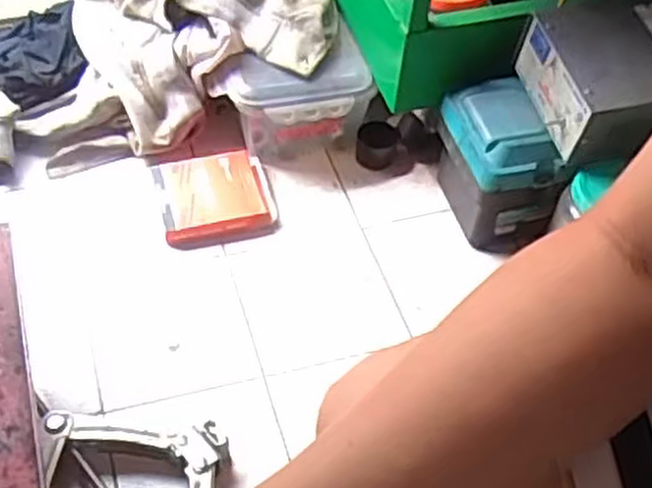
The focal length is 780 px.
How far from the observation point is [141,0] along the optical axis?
1.171 metres

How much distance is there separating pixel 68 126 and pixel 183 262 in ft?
0.951

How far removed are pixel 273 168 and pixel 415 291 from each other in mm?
273

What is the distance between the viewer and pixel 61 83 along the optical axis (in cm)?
114.7

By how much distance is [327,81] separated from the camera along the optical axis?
1071 mm

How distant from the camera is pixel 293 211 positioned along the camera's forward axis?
1.085 metres

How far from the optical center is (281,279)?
104.7 centimetres

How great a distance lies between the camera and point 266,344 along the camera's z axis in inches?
38.41

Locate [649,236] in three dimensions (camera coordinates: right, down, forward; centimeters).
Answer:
(12.6, -0.3, 32.3)

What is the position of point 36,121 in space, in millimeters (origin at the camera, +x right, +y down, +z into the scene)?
(-427, -182, 1121)

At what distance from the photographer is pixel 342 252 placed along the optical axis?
1075 millimetres

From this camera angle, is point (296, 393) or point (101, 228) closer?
point (296, 393)

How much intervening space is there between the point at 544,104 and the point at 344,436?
0.722 m

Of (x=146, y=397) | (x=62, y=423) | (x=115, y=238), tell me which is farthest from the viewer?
(x=115, y=238)

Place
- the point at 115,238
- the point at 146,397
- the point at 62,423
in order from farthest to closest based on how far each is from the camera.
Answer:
the point at 115,238, the point at 146,397, the point at 62,423

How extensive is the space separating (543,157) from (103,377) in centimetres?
58.7

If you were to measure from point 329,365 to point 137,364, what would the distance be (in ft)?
0.774

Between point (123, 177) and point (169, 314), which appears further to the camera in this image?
point (123, 177)

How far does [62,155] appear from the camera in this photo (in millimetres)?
1106

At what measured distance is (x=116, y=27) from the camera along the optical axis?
1.167 metres

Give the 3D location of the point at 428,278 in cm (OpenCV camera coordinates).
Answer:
(13.4, 4.7, 106.4)

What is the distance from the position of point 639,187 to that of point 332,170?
2.779ft
